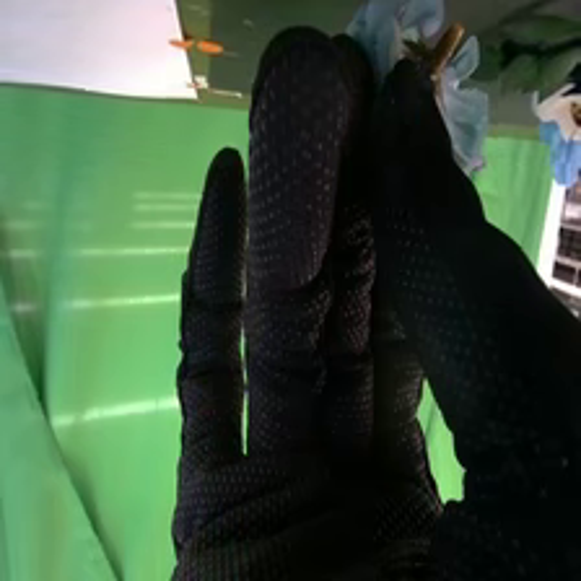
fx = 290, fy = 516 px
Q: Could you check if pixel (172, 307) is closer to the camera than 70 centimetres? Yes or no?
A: Yes
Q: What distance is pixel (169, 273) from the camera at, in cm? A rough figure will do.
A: 49 centimetres
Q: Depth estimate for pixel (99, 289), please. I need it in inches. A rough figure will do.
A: 18 inches
